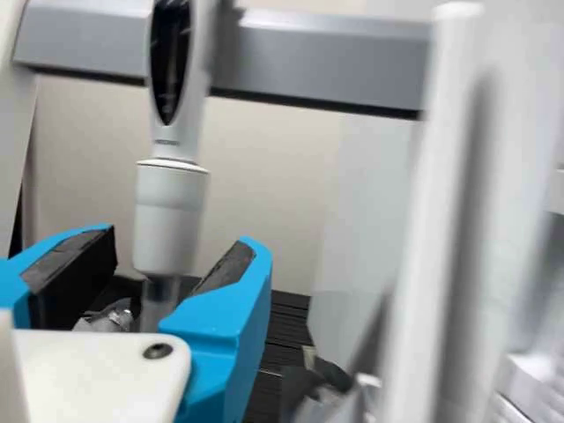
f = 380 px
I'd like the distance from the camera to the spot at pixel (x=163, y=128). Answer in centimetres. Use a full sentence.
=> The z-distance from the camera to the spot at pixel (x=163, y=128) is 19.5 cm.
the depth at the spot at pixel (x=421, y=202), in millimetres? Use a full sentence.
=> From where the picture was taken, the spot at pixel (x=421, y=202) is about 194 mm away.
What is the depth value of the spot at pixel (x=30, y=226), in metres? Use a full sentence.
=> The depth of the spot at pixel (x=30, y=226) is 0.963 m.
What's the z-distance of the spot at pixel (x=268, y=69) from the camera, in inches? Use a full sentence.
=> Relative to the camera, the spot at pixel (x=268, y=69) sits at a depth of 8.5 in.
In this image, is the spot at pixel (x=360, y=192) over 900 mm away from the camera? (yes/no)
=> No.
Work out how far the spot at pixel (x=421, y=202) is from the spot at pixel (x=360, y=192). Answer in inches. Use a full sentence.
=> As the crow flies, the spot at pixel (x=421, y=202) to the spot at pixel (x=360, y=192) is 7.8 in.
